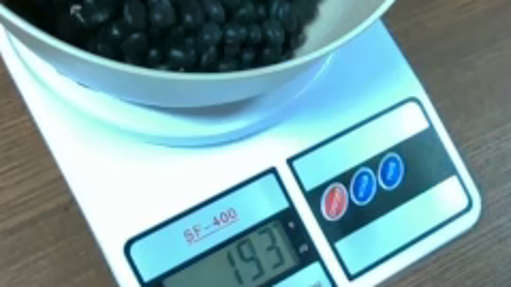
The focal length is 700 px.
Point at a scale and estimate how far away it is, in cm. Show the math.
Location: (270, 200)
Edge pixels: (84, 212), (397, 45)
Size in the image = √((397 − 84)² + (212 − 45)²) = 355 px
Actual size ≈ 15.0 cm
Distance = focal length × actual size ÷ size in the image = 700 × 15.0 ÷ 355 = 29.6 cm
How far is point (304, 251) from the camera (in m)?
0.28
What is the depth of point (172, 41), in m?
0.24
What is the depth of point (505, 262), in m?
0.32
